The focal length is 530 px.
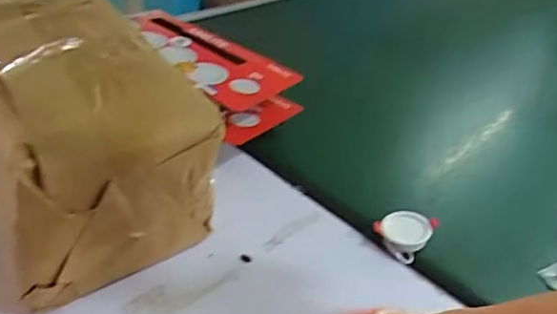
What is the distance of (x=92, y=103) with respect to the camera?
0.65 m

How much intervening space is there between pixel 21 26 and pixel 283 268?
520mm

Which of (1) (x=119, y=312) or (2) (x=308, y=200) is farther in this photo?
(2) (x=308, y=200)

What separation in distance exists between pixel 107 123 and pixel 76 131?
41 millimetres

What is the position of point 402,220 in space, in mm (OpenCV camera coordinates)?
(188, 97, 804)

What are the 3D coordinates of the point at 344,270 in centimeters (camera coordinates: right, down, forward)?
(9.5, 16.3, 76.8)

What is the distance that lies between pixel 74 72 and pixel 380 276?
50.5 centimetres

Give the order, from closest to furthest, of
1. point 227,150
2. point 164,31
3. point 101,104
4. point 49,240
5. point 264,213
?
point 49,240 < point 101,104 < point 264,213 < point 227,150 < point 164,31

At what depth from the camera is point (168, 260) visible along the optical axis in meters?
0.72

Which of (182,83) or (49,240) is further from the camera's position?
(182,83)

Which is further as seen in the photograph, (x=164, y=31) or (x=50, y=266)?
(x=164, y=31)

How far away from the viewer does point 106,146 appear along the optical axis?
23.71 inches

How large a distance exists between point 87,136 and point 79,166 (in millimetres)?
34

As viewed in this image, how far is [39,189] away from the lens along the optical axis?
563 millimetres

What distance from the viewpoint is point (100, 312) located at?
2.107 feet

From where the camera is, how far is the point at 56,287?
0.63m

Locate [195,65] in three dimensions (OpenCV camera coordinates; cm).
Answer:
(-14.7, -16.3, 95.2)

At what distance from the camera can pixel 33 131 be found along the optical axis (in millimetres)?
579

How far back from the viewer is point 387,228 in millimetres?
791

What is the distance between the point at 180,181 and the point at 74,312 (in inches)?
7.70

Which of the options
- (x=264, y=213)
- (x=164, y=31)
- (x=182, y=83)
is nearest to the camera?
(x=182, y=83)

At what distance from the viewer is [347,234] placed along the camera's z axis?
0.81 meters

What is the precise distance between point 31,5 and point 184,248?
1.517ft
